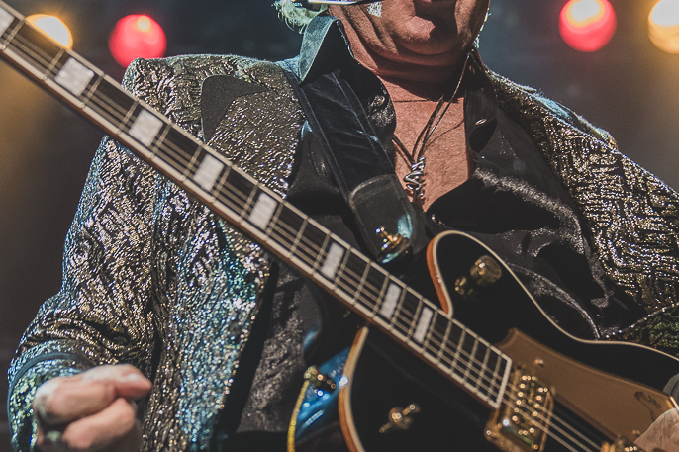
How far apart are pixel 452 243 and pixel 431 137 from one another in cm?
68

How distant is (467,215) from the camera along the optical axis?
6.95ft

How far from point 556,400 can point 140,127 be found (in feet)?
2.72

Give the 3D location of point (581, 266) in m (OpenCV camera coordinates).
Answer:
(0.54, 0.09, 2.16)

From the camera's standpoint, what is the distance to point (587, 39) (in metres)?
7.17

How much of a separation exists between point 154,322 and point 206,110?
0.44m

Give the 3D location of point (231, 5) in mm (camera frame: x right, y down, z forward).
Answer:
(-756, -1559, 7141)

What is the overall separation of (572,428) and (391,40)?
1.06 metres

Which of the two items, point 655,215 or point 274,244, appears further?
point 655,215

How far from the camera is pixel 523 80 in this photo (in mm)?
7806

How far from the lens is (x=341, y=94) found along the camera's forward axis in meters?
2.10

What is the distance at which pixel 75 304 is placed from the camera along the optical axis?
6.05 ft

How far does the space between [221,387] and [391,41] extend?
1.01 metres

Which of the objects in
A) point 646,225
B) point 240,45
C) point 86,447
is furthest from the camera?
point 240,45

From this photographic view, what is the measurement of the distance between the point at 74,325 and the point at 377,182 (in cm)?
61

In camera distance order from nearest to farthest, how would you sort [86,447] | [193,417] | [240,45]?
[86,447], [193,417], [240,45]

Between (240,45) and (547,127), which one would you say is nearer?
(547,127)

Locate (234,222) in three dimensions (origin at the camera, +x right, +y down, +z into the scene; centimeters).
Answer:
(-16, 0, 154)

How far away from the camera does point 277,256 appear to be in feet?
5.12

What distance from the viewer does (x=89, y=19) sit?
7082mm

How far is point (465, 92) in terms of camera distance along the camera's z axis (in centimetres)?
240

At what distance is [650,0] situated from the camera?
717 cm
